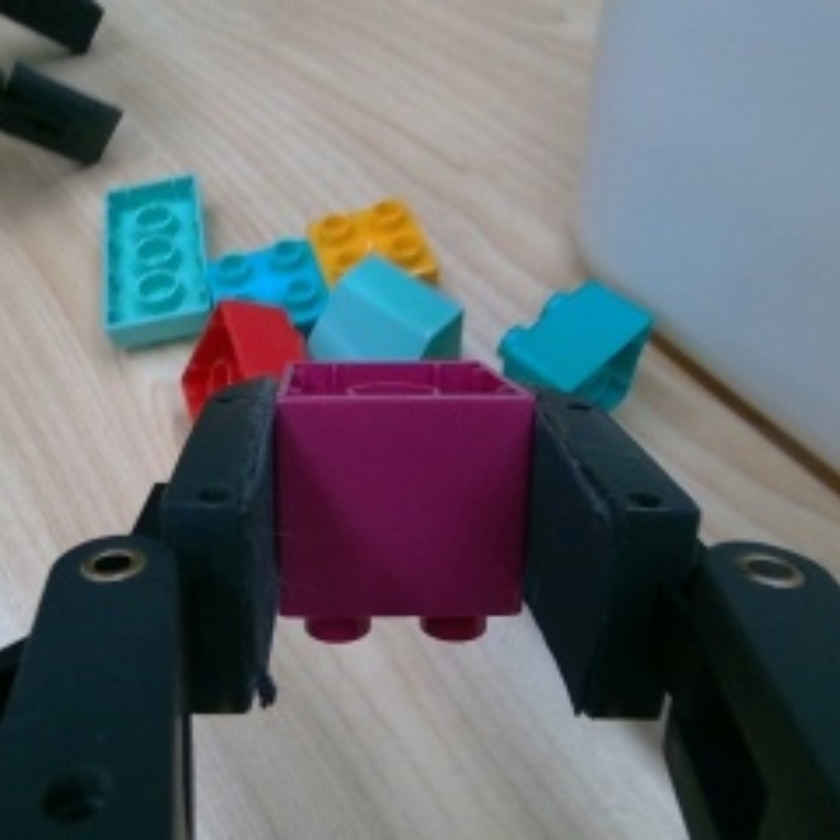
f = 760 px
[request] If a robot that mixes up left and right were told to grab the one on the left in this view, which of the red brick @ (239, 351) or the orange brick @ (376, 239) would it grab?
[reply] The orange brick.
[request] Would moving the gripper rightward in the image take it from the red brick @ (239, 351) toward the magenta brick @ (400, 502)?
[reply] Yes.
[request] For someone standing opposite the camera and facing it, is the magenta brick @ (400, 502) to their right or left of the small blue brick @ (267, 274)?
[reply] Left.
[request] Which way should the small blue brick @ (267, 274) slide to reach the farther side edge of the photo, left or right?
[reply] Right.
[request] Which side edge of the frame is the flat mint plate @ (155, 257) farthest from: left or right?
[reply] Right.
